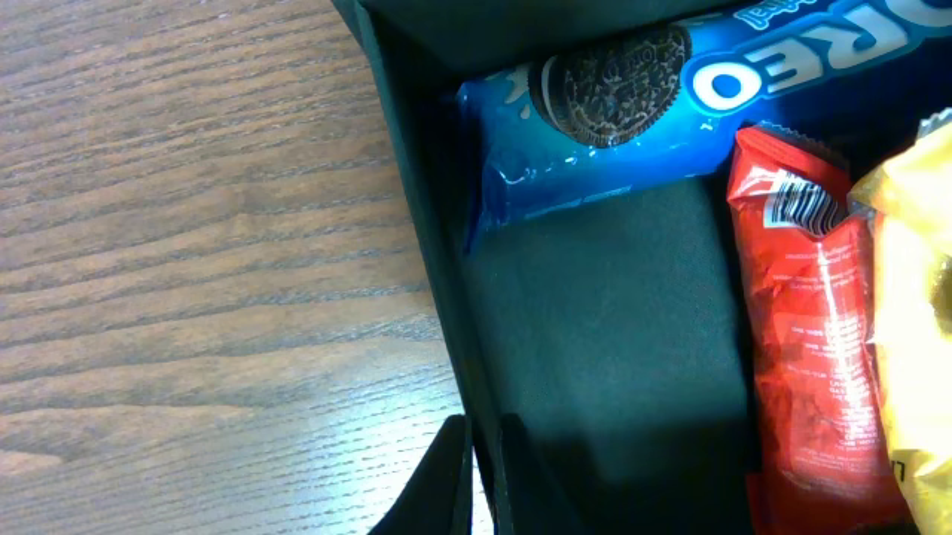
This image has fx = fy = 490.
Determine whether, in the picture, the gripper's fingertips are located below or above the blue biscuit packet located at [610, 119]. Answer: Below
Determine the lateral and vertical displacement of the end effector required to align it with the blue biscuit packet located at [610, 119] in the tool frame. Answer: Right 0.034 meters, up 0.052 meters
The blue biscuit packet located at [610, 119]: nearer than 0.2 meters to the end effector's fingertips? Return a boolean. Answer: True
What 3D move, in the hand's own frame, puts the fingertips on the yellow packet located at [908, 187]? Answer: Right 0.079 meters, up 0.047 meters, forward 0.015 meters
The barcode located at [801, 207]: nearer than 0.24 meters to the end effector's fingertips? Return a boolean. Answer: True
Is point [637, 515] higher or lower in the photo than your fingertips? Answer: Lower
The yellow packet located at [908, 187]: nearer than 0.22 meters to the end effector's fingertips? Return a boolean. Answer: True
